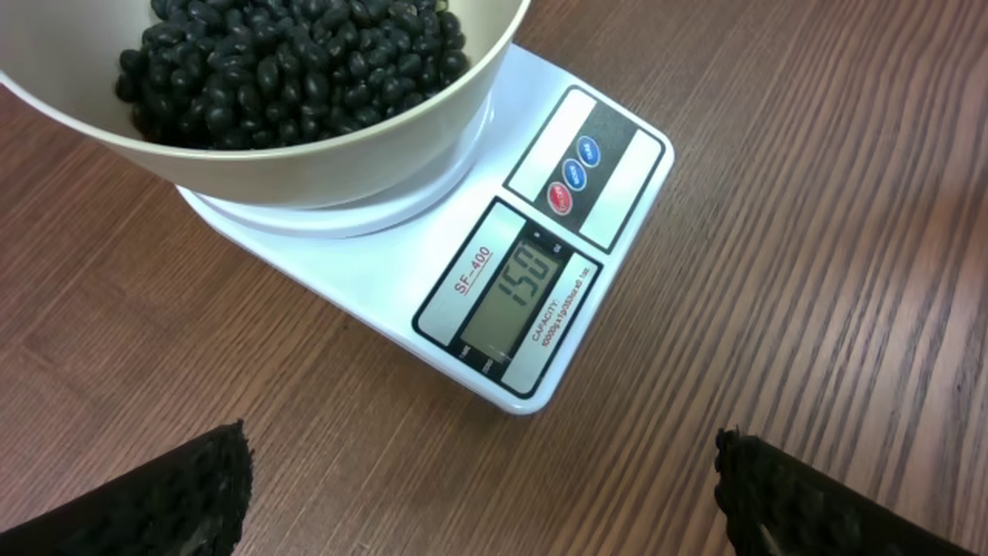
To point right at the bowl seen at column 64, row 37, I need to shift six inches to the left and three inches up.
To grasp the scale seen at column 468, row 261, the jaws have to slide left.
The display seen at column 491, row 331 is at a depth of eight inches.
